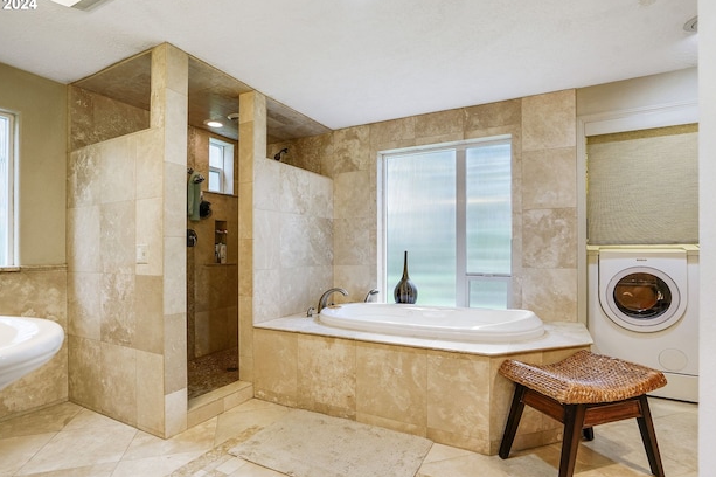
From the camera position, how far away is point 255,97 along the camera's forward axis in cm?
283

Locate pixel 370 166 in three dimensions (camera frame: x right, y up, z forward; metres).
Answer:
(0.13, 0.72, 3.61)

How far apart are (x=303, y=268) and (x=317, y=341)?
1.01 meters

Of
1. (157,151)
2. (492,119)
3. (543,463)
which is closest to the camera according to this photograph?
(543,463)

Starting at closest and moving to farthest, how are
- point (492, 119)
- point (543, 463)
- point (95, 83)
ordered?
1. point (543, 463)
2. point (95, 83)
3. point (492, 119)

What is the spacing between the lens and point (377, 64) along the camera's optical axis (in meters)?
2.44

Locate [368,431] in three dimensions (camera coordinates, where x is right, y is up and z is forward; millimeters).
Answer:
(63, -1168, 2143)

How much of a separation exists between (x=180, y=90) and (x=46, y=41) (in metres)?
0.79

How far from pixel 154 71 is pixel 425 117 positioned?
7.27ft

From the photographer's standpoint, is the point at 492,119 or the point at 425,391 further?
the point at 492,119

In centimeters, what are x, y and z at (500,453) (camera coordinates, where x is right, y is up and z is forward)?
(75, -113, 187)

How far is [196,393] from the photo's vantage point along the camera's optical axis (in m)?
2.61

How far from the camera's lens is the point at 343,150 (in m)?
3.75

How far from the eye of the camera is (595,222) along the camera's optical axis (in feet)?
9.18

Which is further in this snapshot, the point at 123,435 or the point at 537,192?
the point at 537,192

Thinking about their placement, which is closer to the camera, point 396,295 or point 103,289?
point 103,289

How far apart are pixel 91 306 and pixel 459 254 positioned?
9.67ft

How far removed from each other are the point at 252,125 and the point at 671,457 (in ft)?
11.0

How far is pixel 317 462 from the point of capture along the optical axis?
1847mm

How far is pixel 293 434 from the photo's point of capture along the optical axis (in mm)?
2126

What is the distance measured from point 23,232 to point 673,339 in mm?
4550

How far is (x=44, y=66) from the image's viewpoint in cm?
239

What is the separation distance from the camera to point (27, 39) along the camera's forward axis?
2.10 metres
